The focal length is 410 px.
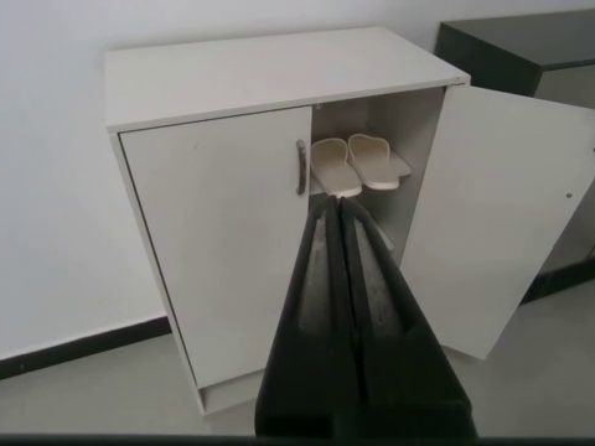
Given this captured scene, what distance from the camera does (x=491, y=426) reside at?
113.0 cm

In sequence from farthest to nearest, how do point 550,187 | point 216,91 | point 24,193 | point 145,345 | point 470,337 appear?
point 145,345, point 470,337, point 24,193, point 550,187, point 216,91

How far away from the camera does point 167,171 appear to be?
0.585 m

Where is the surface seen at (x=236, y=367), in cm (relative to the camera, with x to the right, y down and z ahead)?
(-15.2, 35.8, 100.1)

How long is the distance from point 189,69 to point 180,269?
338 mm

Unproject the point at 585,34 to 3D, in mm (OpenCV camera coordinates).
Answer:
(650, -427, 897)

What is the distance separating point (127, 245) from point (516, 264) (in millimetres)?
927

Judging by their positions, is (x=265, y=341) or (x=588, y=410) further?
(x=588, y=410)

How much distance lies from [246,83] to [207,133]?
0.378 ft

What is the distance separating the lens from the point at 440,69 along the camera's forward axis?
694 mm

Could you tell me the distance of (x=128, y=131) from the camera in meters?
0.529

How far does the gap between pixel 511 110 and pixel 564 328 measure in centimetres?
105.5

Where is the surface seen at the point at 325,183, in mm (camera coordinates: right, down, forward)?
(56, -78, 810)

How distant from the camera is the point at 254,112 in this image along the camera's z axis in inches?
22.84

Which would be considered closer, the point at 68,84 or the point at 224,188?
the point at 224,188

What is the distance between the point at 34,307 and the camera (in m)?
1.064

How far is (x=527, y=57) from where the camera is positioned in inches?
29.94

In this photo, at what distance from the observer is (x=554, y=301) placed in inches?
56.80

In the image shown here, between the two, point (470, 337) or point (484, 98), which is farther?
point (470, 337)

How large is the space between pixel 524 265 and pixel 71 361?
4.139 feet

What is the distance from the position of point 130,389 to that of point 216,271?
65.3cm

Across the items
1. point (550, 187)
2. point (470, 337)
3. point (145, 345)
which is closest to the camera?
point (550, 187)

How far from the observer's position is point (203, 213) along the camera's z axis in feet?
2.158
